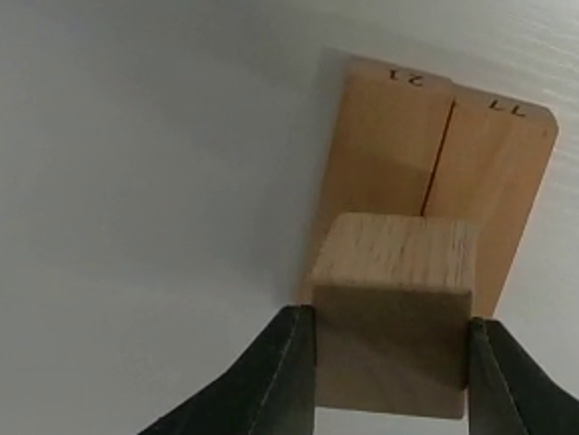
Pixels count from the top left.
The light tan cube at (x=391, y=315) is at a depth of 0.139 m.
The actual distance between pixel (x=103, y=369) and the light tan cube at (x=391, y=315) is close to 0.124 m.
The distance from the camera to pixel (x=563, y=331) is 0.208 m.
Ranking pixel (x=439, y=317) and pixel (x=239, y=165) by depth, the farther comes out as pixel (x=239, y=165).
The image puts pixel (x=441, y=339) at a depth of 0.139 m.
